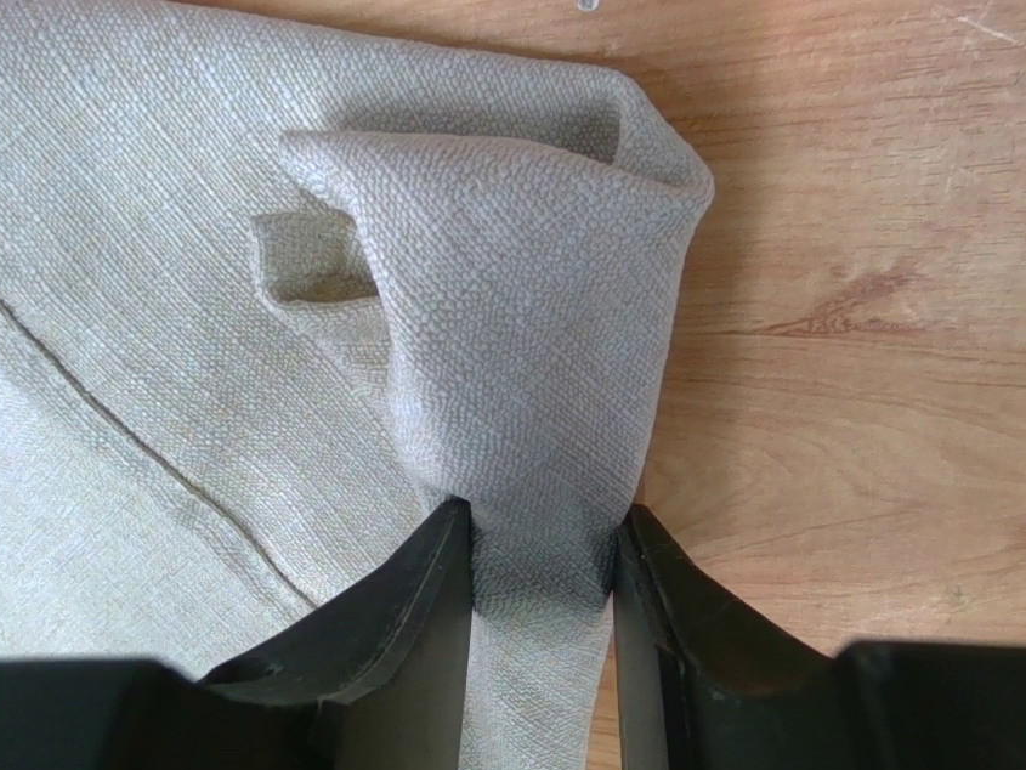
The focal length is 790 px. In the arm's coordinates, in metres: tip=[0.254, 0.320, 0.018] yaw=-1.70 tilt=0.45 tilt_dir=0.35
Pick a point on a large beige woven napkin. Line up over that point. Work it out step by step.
Large beige woven napkin: at (228, 269)
Spot straight below the gripper: (536, 524)
Error right in the picture ≈ -0.054 m
Error up in the picture ≈ 0.048 m
Picture right, in the arm's axes = (cos(yaw), sin(yaw)) = (cos(-1.70), sin(-1.70)) = (-0.129, -0.992)
Picture up, in the arm's axes = (-sin(yaw), cos(yaw)) = (0.992, -0.129)
Move = error right * picture right + error up * picture up = -0.054 * (-0.129, -0.992) + 0.048 * (0.992, -0.129) = (0.055, 0.047) m
Target = tip + move = (0.254, 0.320) + (0.055, 0.047) = (0.309, 0.367) m
Distance to move = sqrt(0.055^2 + 0.047^2) = 0.072 m
Already lined up (within 0.02 m)? 0.072 >= 0.02, so no
